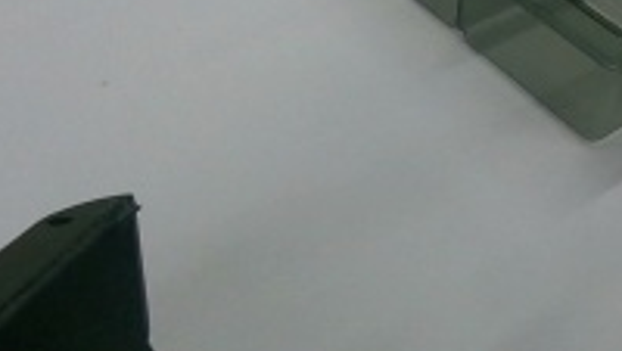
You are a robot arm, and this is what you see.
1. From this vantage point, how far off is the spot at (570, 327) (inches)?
Looks like 6 in.
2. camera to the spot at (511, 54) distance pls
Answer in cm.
21 cm, roughly.
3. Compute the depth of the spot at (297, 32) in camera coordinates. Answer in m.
Its depth is about 0.24 m.
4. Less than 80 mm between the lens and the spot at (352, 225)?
Nope.
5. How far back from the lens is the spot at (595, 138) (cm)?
Somewhere near 20 cm.
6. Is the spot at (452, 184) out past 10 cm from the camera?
Yep.
